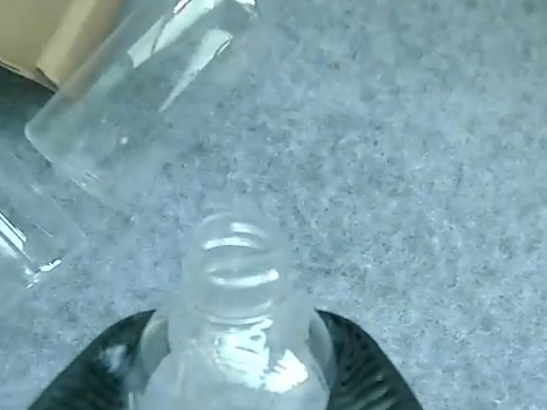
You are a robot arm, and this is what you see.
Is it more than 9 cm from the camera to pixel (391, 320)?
Yes
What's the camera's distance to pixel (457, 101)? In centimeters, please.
About 22.5 cm
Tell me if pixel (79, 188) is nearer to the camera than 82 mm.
No
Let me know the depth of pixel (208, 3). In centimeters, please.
About 20.3 cm
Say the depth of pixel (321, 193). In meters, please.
About 0.215 m
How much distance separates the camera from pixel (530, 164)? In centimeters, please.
About 23.3 cm
